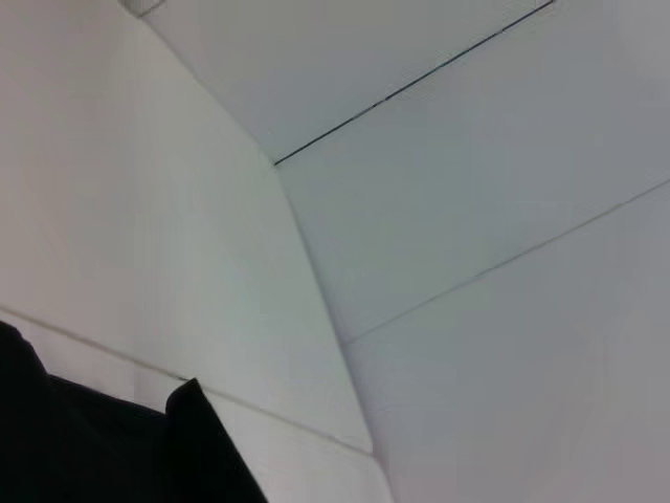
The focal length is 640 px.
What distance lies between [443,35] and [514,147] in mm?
232

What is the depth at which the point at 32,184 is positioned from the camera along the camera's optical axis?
1.535 ft

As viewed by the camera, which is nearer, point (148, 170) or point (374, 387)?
point (148, 170)

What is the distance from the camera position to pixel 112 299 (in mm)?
489

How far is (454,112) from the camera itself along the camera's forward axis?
1.082 metres

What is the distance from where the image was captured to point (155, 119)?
74.5cm

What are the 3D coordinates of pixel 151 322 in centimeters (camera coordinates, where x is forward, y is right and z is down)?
(52.4, -14.5, 5.5)

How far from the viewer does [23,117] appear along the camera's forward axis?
0.498m

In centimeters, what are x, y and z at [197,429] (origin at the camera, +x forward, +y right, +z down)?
(46.2, -9.4, 12.5)

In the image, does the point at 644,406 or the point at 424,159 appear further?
the point at 424,159

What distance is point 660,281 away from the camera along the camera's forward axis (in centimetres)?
84.7

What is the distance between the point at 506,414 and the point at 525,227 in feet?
0.905

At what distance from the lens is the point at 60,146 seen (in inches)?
20.78

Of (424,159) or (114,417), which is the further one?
(424,159)

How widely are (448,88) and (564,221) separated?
32.5cm

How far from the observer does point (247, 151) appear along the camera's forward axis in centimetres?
104.8

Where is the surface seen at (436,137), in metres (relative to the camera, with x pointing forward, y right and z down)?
(1.078, 0.182, -0.198)

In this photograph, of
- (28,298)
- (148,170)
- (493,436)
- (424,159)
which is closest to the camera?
(28,298)

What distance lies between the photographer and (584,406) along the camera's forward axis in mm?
819

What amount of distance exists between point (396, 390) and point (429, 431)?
0.076 m

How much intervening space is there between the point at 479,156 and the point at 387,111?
20.0 cm

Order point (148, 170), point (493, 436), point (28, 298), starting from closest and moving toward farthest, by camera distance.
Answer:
1. point (28, 298)
2. point (148, 170)
3. point (493, 436)

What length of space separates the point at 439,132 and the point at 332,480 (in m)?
0.615
